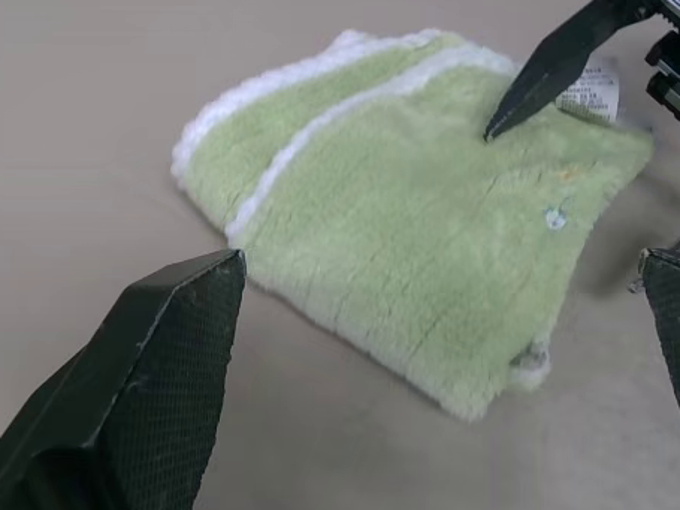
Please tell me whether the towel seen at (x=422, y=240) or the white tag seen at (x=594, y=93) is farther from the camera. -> the white tag
